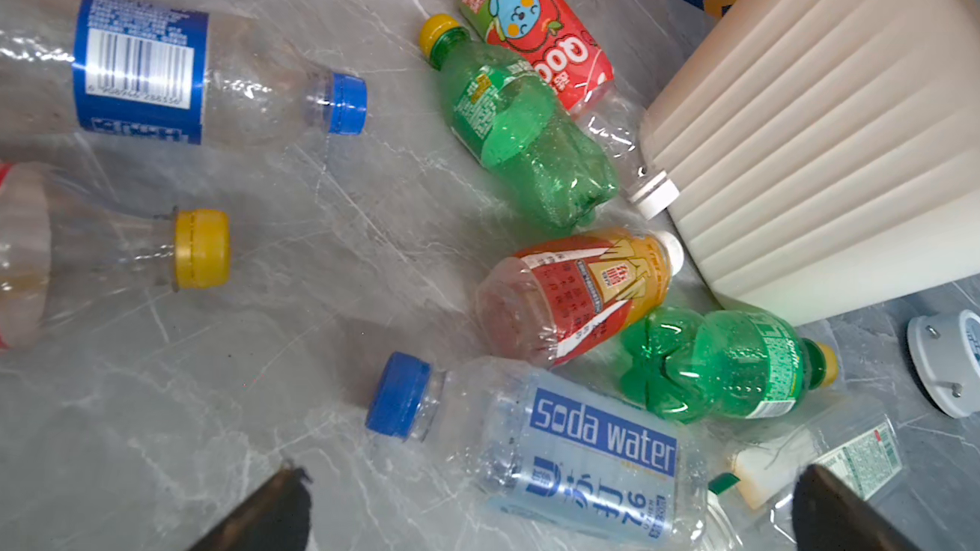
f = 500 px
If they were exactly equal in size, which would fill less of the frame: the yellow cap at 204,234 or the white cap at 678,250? The white cap
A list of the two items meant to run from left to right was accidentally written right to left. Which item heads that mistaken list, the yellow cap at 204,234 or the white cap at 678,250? The white cap
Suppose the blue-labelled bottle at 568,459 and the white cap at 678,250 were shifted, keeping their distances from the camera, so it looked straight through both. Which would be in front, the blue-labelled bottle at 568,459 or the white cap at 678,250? The blue-labelled bottle
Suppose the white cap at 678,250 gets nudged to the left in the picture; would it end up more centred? Yes
